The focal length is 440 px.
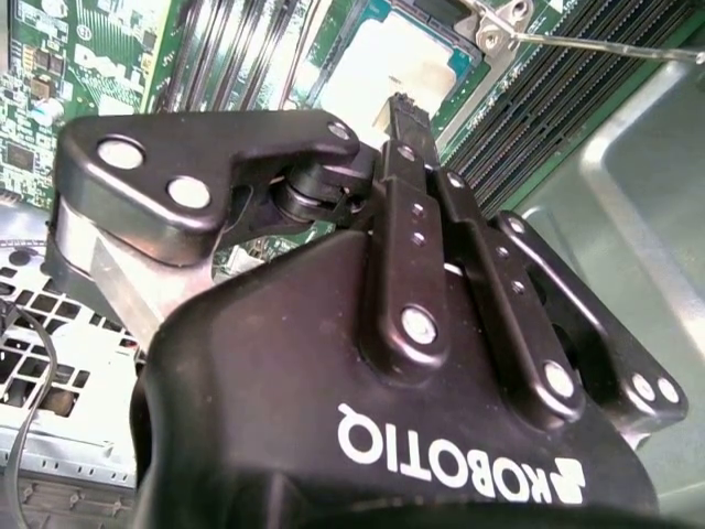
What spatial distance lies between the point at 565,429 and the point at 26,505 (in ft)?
1.024

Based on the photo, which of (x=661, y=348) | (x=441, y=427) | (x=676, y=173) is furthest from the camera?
(x=676, y=173)

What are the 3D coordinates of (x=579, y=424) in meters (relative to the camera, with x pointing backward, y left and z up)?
(-0.072, -0.038, -0.027)

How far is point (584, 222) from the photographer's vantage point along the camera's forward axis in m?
0.182

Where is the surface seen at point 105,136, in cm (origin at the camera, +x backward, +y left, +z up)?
(-6.9, 3.9, 2.0)

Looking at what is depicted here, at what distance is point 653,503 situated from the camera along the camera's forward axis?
2.64 inches

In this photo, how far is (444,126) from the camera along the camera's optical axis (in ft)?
0.617

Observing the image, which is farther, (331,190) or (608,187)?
(608,187)

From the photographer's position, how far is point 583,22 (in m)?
0.159

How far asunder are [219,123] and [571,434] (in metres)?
0.084

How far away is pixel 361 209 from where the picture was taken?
0.107 metres

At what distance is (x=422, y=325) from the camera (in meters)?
0.064

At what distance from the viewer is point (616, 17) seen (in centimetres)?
15.7

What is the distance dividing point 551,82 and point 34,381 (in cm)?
28.6

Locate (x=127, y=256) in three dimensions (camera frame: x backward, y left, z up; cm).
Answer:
(-7.0, 3.6, 0.1)

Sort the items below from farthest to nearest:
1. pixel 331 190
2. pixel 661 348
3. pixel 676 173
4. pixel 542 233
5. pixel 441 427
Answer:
pixel 542 233 > pixel 676 173 > pixel 661 348 > pixel 331 190 > pixel 441 427

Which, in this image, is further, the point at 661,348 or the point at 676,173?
the point at 676,173

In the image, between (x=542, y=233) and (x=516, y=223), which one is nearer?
(x=516, y=223)

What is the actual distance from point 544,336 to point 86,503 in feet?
0.996

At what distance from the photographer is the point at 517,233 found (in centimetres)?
10.9

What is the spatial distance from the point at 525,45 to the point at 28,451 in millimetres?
313

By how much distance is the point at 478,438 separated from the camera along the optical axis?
61 mm

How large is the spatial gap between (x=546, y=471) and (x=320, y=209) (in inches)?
2.82
